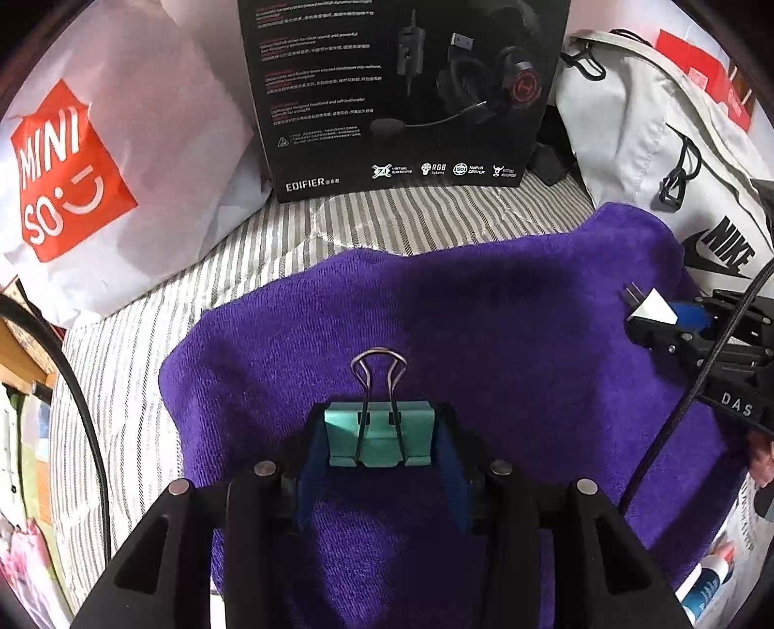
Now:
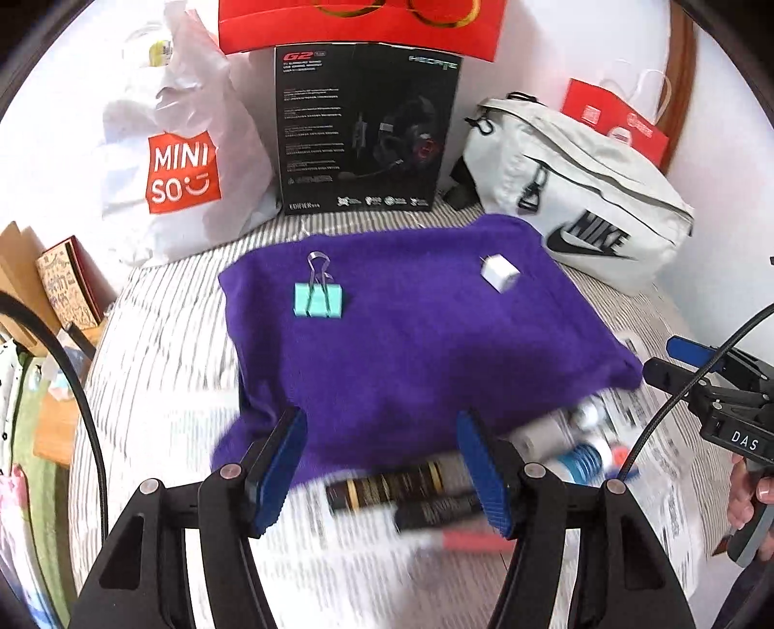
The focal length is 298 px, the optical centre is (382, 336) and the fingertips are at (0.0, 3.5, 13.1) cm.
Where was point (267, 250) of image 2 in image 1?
[246, 306]
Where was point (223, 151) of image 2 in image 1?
[109, 105]
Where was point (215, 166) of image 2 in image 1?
[99, 146]
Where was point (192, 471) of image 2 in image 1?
out of view
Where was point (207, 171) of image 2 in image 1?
[88, 160]
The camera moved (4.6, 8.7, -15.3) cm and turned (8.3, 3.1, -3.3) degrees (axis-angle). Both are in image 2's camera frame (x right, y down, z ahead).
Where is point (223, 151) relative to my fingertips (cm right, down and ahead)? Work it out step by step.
Same point in image 1: (109, 105)
Lens distortion: too large to triangulate
Depth ≈ 20.9 cm
Right of the camera ≈ -14.8 cm
Down from the camera ≈ -17.3 cm
From the fingertips = (right, down, depth) - fingertips = (-14.8, -17.3, 20.9) - (0.0, 3.5, 13.1) = (-14.8, -20.8, 7.8) cm
Between the fingers? no
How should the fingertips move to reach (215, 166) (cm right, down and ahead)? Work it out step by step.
Same point in image 1: (99, 146)
Lens distortion: too large to triangulate
Depth ≈ 21.6 cm
Right of the camera ≈ -15.8 cm
Down from the camera ≈ -16.1 cm
From the fingertips = (right, down, depth) - fingertips = (-15.8, -16.1, 21.6) - (0.0, 3.5, 13.1) = (-15.8, -19.6, 8.5) cm
Between the fingers? no
